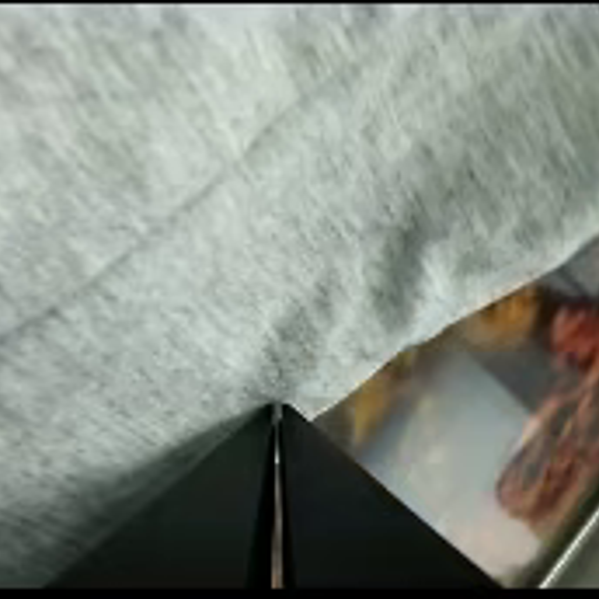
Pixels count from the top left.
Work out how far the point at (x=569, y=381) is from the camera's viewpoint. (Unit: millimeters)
307 mm.
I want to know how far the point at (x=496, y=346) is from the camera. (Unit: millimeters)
269 mm.
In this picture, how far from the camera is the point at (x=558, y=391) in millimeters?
305 mm.
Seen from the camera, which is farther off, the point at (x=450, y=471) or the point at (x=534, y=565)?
The point at (x=534, y=565).
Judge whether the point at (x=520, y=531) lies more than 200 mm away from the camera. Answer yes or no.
Yes.
